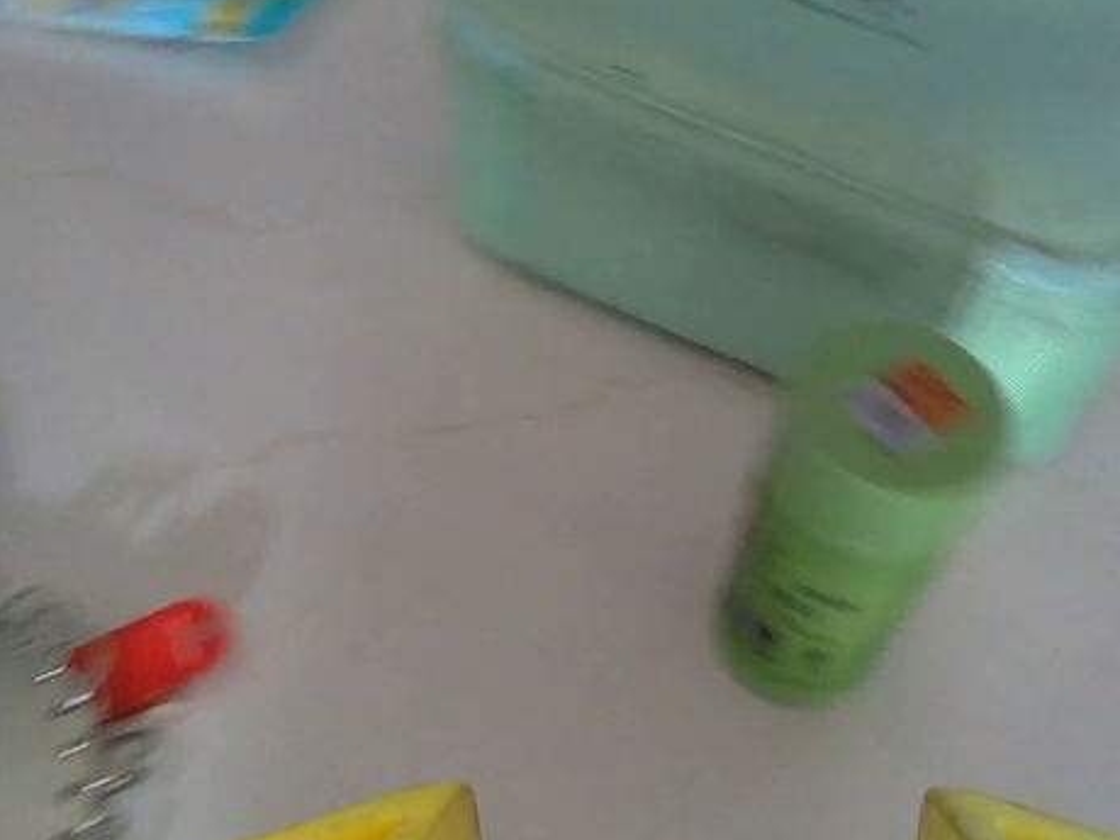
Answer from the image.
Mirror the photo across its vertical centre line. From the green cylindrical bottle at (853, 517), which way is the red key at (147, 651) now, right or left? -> right
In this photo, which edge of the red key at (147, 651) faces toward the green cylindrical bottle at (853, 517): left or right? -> right
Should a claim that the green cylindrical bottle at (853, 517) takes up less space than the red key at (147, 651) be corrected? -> yes
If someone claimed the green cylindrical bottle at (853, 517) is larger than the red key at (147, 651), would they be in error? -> no
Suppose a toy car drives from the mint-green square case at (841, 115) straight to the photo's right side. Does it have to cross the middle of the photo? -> no
